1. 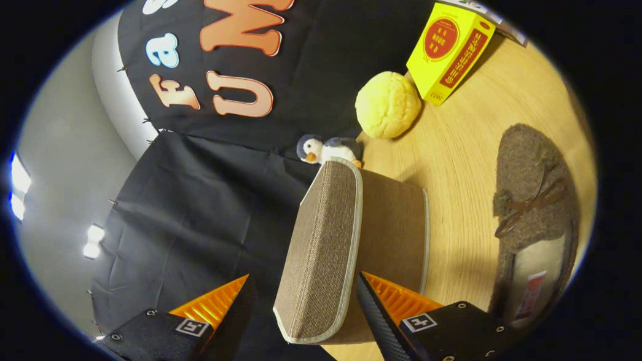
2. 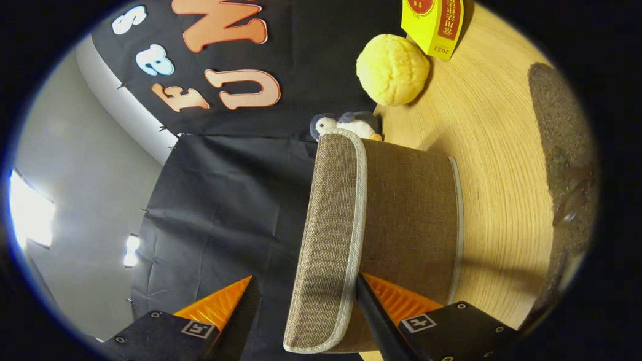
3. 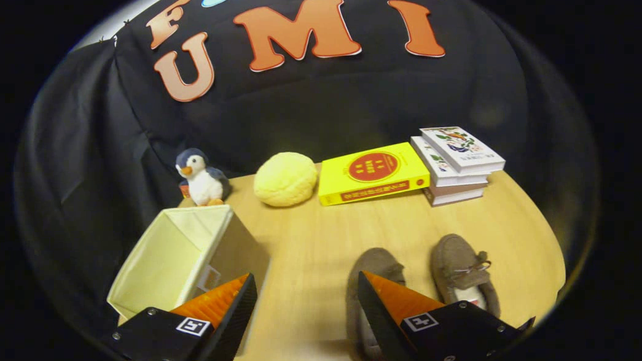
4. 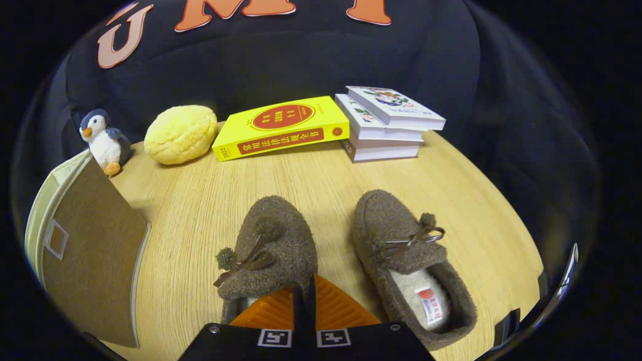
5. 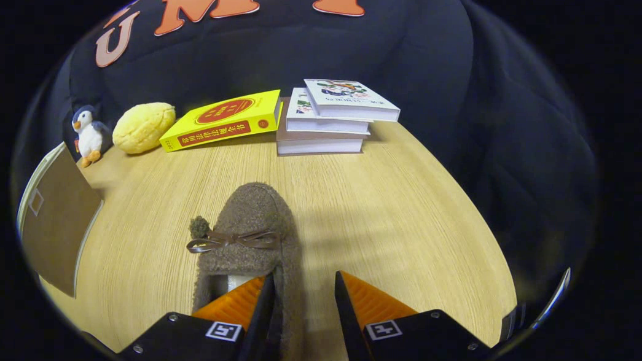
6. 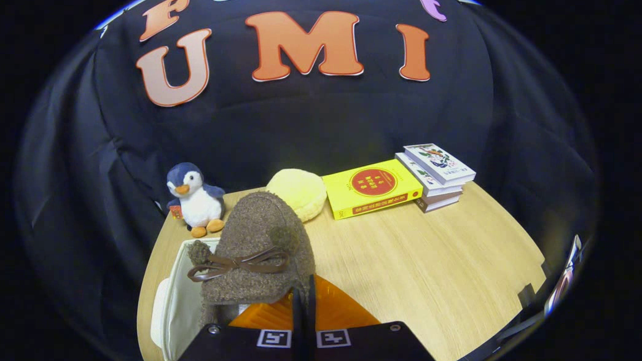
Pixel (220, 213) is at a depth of 50 centimeters.
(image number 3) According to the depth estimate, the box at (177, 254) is 32 centimeters from the camera.
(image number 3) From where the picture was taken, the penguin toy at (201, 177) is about 52 centimeters away.
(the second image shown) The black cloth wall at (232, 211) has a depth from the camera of 95 centimeters.
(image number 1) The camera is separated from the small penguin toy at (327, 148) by 61 centimeters.
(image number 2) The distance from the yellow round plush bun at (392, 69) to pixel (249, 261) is 96 centimeters.
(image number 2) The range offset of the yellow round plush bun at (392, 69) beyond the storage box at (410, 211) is 9 centimeters.
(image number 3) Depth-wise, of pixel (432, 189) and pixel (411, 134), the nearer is pixel (432, 189).
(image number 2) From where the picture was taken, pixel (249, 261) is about 83 centimeters away.
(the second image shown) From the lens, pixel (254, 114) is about 92 centimeters away.
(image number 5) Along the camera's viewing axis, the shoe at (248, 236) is 14 centimeters out.
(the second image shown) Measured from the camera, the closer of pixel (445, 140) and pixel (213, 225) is pixel (445, 140).
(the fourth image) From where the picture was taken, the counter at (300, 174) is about 34 centimeters away.
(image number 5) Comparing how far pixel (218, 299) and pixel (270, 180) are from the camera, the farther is pixel (270, 180).
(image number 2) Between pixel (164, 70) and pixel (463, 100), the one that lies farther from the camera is pixel (164, 70).
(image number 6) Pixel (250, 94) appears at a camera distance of 56 centimeters.
